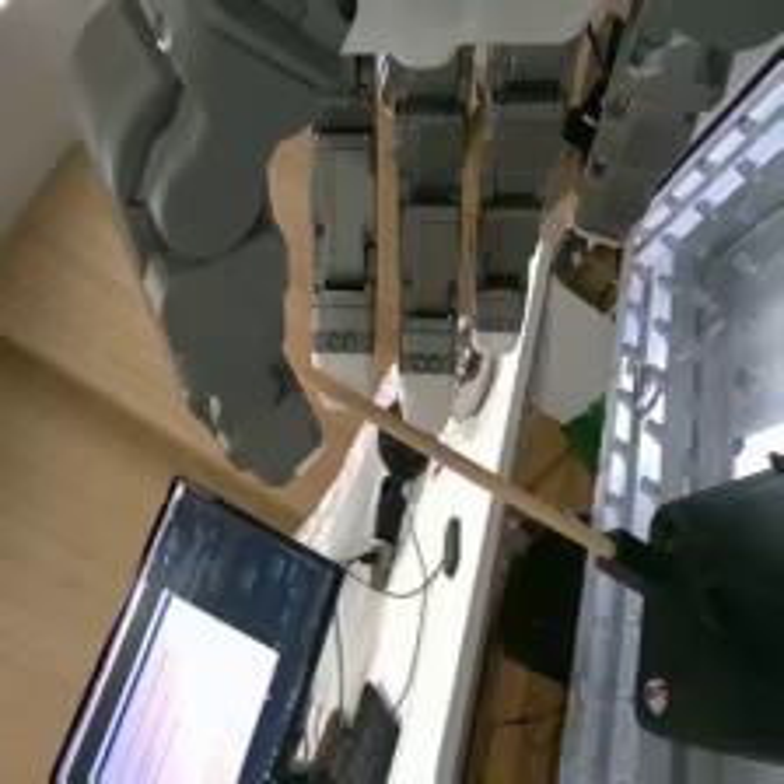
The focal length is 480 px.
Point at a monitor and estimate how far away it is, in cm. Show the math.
Position in the image: (208, 663)
Edges: (116, 629), (303, 708)
Apparent size = sqrt((303 - 116)**2 + (708 - 629)**2) = 203 px
True size ~ 31.6 cm
Distance = focal length * true size / apparent size = 480 * 31.6 / 203 = 74.7 cm
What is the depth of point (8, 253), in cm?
238.3
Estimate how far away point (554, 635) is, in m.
0.80
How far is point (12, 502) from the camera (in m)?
2.21
